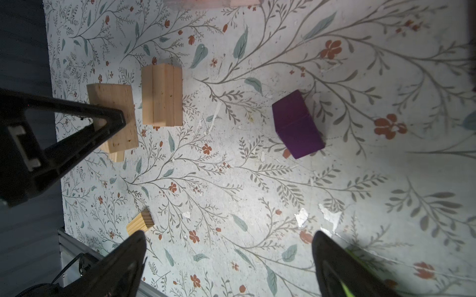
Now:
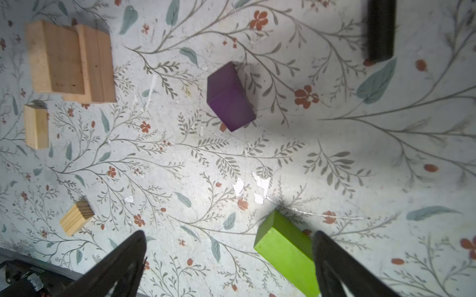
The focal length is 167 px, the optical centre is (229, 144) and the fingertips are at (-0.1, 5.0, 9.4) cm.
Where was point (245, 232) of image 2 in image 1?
[308, 268]
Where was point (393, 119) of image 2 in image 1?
out of view
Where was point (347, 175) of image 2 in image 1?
[451, 222]
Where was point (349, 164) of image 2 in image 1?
[454, 208]
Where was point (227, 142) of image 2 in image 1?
[290, 170]
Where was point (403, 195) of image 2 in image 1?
out of view
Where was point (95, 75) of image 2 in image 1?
[169, 103]
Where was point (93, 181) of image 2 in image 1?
[156, 194]
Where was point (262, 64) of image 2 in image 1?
[334, 92]
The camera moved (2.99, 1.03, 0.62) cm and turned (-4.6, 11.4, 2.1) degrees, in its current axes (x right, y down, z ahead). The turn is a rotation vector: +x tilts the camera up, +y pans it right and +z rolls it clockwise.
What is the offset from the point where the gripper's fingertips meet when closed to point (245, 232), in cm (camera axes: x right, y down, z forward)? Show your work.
Same point in image 1: (308, 268)
Lens distortion: small
Corrected for the turn = (308, 268) rotated by (4.6, -11.4, -2.1) degrees = (271, 239)
Disparity in x = 271 - 245 = 26 px
Pixels from centre = 271 - 229 = 42 px
Depth = (focal length · move right - pixels from centre · move ahead) / disparity = (167 · 2.99 - 42 · 0.62) / 26 = (499.33 - 26.04) / 26 = 473.29 / 26 = 18.2 cm
Right of the camera ≈ 1.7 cm
Down from the camera ≈ 9.0 cm
From the fingertips = (right, down, depth) - fingertips = (1.7, 9.0, 18.2) - (-0.1, 5.0, 9.4) = (1.8, 4.0, 8.8) cm
Between the fingers? no
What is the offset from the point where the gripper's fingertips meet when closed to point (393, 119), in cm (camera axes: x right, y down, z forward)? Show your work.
Same point in image 1: out of view, so can't triangulate
Depth by eye ≈ 12.8 cm
Right of the camera = (x - centre x) · depth / focal length = (393 - 229) · 12.8 / 167 = 12.6 cm
Down from the camera = (y - centre y) · depth / focal length = (119 - 144) · 12.8 / 167 = -1.9 cm
From the fingertips = (right, down, depth) - fingertips = (12.6, -1.9, 12.8) - (-0.1, 5.0, 9.4) = (12.7, -6.9, 3.4) cm
Between the fingers? no
